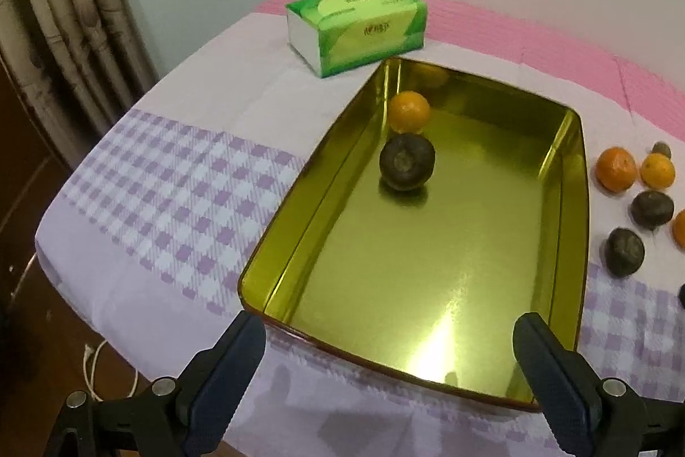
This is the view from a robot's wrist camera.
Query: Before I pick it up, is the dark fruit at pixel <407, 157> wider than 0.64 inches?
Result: Yes.
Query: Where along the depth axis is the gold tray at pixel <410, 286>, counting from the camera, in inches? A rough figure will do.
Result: 8 inches.
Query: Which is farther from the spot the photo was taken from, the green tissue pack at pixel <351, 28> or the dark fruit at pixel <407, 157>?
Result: The green tissue pack.
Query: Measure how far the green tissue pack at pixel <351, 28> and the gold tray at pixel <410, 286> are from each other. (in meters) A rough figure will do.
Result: 0.25 meters.
